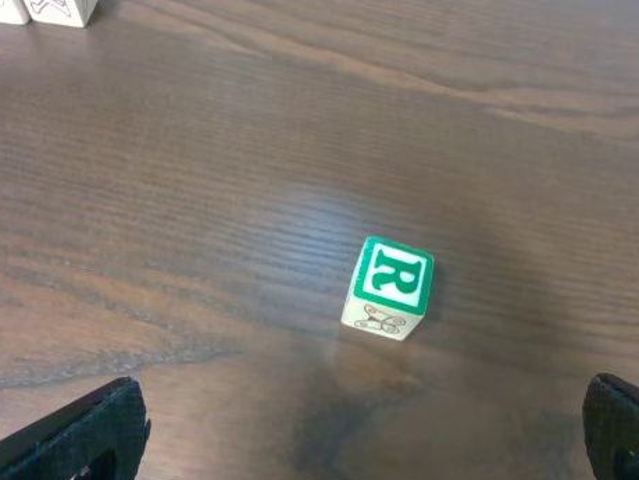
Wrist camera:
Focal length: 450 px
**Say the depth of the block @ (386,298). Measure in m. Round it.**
0.18 m, roughly.

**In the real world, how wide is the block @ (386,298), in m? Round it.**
That'd be about 0.03 m.

